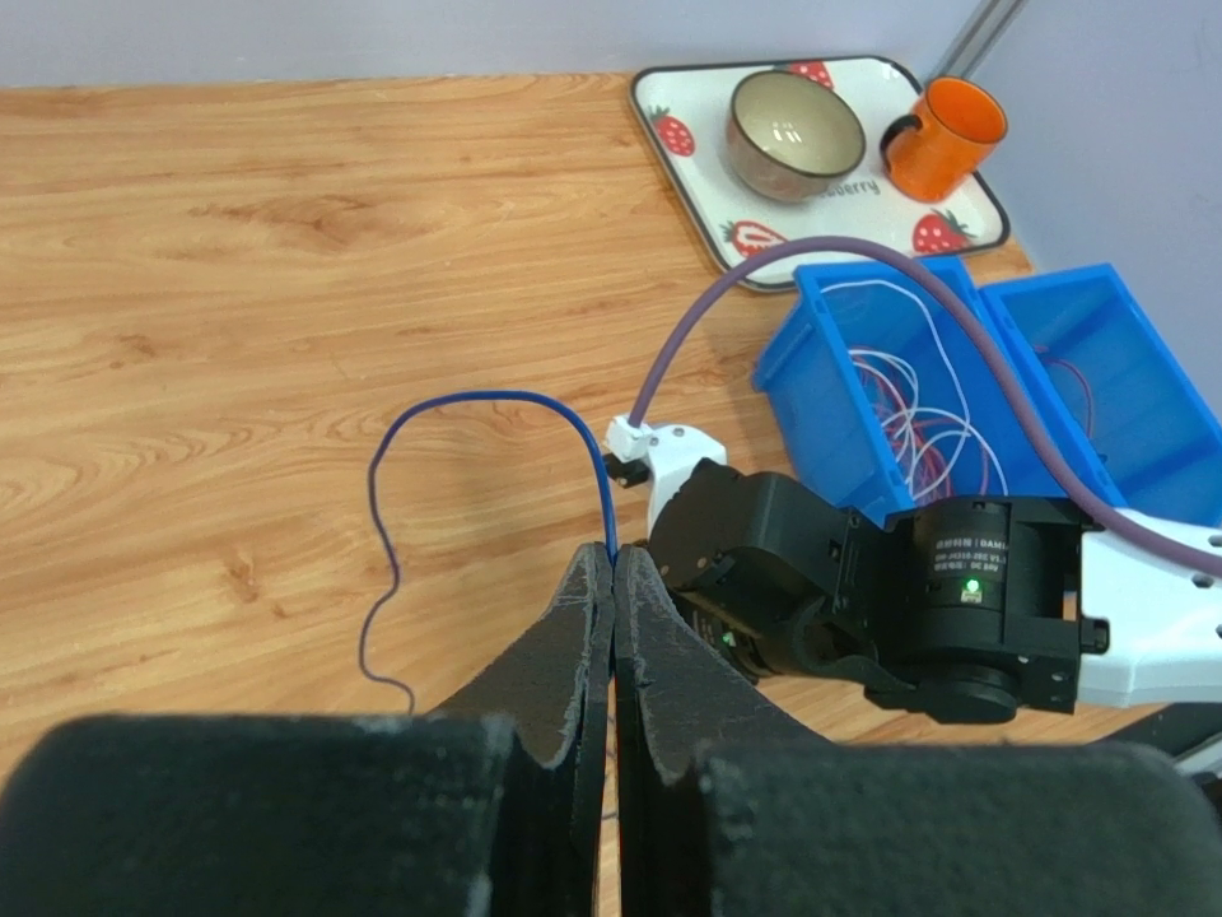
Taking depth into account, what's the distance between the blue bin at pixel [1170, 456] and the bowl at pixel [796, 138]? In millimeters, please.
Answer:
Approx. 428 millimetres
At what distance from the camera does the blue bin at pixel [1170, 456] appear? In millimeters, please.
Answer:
Approx. 677 millimetres
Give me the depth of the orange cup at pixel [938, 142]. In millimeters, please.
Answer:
Approx. 772 millimetres
